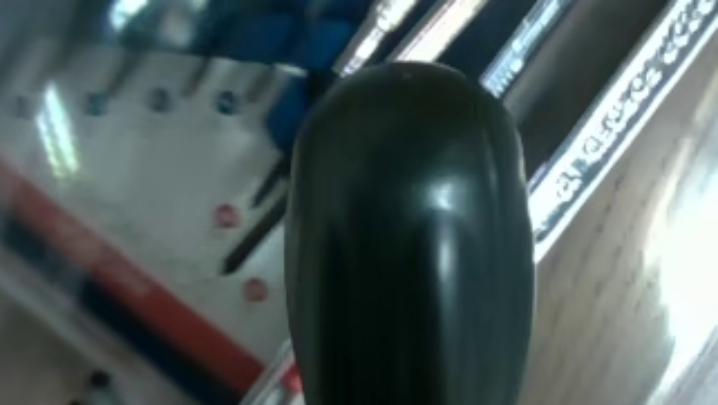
depth of the surface at x=381, y=374 (inches)	3
estimated depth of the surface at x=139, y=206 (inches)	5
depth at the surface at x=274, y=110 (inches)	5
depth of the surface at x=115, y=354 (inches)	6
